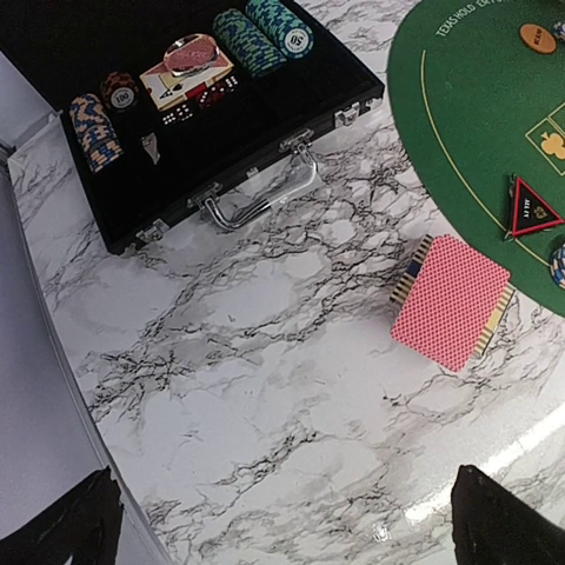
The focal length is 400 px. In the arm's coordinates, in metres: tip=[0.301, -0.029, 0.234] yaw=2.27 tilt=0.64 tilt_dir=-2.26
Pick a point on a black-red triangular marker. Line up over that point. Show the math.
Black-red triangular marker: pixel (533, 214)
Where the gripper would land: (323, 408)
Offset right in the image ≈ 0.199 m
Offset up in the image ≈ 0.156 m
Image right, in the arm's axes = (cos(yaw), sin(yaw)) = (cos(2.27), sin(2.27)) = (-0.644, 0.765)
Image up, in the arm's axes = (-sin(yaw), cos(yaw)) = (-0.765, -0.644)
Move = offset right × image right + offset up × image up = 0.199 × (-0.644, 0.765) + 0.156 × (-0.765, -0.644) = (-0.247, 0.052) m
New position = tip + move = (0.301, -0.029) + (-0.247, 0.052) = (0.054, 0.023) m
Length of the move = √((-0.247)² + 0.052²) = 0.252 m
Lined up to begin with (within 0.02 m)? 0.252 ≥ 0.02, so no
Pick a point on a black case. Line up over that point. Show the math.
Black case: pixel (65, 44)
Where the gripper would land: (323, 408)
Offset right in the image ≈ -0.235 m
Offset up in the image ≈ 0.343 m
Image right, in the arm's axes = (cos(yaw), sin(yaw)) = (cos(2.27), sin(2.27)) = (-0.644, 0.765)
Image up, in the arm's axes = (-sin(yaw), cos(yaw)) = (-0.765, -0.644)
Move = offset right × image right + offset up × image up = -0.235 × (-0.644, 0.765) + 0.343 × (-0.765, -0.644) = (-0.111, -0.401) m
New position = tip + move = (0.301, -0.029) + (-0.111, -0.401) = (0.190, -0.430) m
Length of the move = √((-0.111)² + (-0.401)²) = 0.416 m
Lined up to begin with (within 0.02 m)? 0.416 ≥ 0.02, so no
